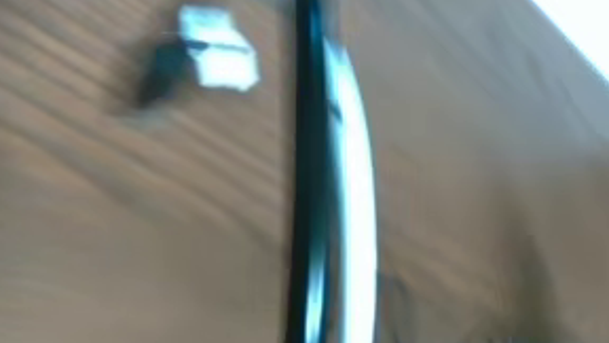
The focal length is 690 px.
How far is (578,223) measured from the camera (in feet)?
2.394

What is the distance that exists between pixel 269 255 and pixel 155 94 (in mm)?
104

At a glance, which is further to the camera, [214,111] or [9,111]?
[214,111]

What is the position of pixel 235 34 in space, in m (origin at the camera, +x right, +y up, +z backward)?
(-0.038, 0.074, -0.379)

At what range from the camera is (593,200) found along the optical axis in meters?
0.786

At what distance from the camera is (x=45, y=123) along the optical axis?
0.284 metres

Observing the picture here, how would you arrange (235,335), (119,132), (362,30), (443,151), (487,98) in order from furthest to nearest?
1. (487,98)
2. (443,151)
3. (362,30)
4. (235,335)
5. (119,132)

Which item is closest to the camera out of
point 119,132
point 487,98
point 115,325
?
point 115,325

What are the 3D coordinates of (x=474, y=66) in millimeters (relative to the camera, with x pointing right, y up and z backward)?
(149, 91, -611)

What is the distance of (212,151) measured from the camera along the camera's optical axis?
35.2 centimetres

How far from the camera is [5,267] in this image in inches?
10.14

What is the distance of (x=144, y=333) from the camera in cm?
29.8

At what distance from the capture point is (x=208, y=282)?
0.331 meters

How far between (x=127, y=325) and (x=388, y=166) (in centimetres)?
23.6

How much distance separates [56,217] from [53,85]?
2.21 inches

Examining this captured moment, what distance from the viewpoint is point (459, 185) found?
0.548 m

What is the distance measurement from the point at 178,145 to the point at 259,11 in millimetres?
104

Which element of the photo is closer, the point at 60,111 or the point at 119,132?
the point at 60,111

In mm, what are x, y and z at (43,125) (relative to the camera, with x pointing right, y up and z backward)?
(-108, 19, -283)

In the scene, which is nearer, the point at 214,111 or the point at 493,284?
the point at 214,111

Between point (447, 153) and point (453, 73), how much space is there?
7.6 cm

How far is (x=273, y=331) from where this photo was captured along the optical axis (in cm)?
35.7

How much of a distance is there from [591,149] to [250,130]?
57.0 cm
